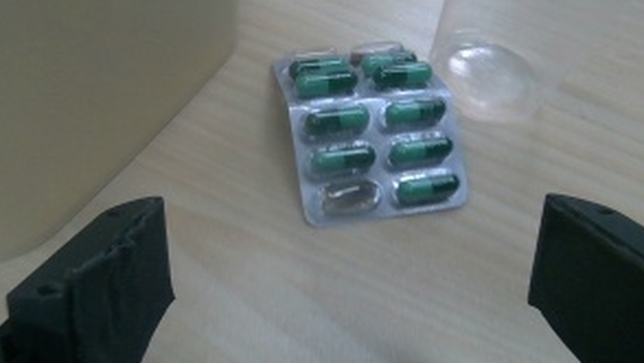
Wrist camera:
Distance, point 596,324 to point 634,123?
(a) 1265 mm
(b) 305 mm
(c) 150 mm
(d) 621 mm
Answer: c
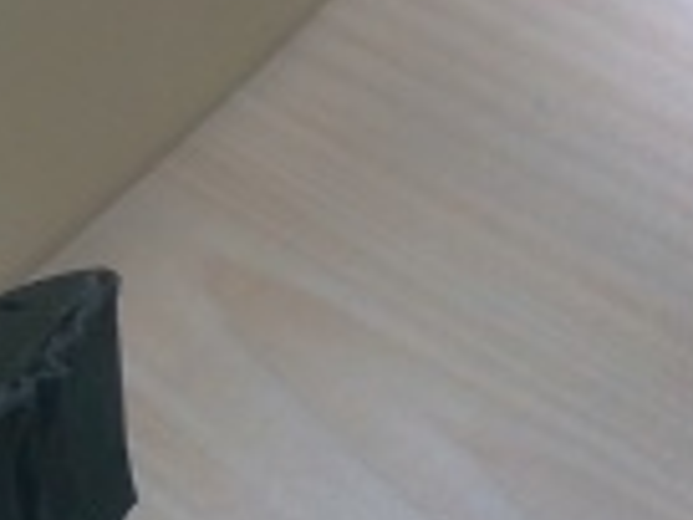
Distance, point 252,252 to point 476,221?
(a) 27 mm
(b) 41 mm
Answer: b
